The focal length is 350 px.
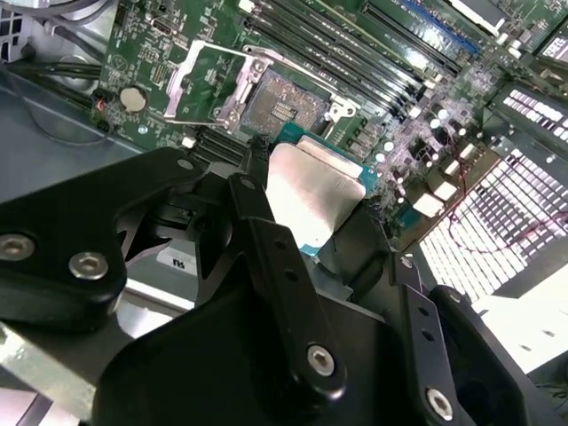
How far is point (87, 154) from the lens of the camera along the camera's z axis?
0.901ft

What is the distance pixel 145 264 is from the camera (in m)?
0.224

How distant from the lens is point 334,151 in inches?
5.49

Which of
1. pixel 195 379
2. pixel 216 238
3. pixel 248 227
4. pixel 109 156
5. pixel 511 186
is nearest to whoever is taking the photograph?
pixel 195 379

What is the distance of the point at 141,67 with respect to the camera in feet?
0.906

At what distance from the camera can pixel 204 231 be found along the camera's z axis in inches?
4.24

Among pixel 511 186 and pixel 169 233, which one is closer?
pixel 169 233

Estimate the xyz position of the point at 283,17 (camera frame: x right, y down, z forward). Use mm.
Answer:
(1, -139, 251)

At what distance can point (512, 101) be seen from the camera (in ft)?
0.883

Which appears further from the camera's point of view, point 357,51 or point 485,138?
point 485,138

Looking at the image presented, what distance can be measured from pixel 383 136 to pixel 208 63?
15.7cm

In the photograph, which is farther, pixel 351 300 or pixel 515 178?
pixel 515 178

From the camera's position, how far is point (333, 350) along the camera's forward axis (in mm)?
65

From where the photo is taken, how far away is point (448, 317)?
10.4 centimetres

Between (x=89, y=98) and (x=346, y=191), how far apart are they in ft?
0.878

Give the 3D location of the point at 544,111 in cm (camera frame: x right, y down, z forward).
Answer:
(18.2, -6.9, 24.1)

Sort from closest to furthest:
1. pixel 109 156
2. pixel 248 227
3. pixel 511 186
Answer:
pixel 248 227 → pixel 511 186 → pixel 109 156

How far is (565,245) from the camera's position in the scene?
0.203 meters

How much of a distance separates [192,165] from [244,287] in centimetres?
4.4

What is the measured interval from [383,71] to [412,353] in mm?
246

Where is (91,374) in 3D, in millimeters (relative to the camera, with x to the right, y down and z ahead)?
(-30, 26, 56)

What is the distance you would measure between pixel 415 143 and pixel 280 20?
151mm

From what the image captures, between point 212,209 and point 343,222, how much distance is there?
7.0 cm
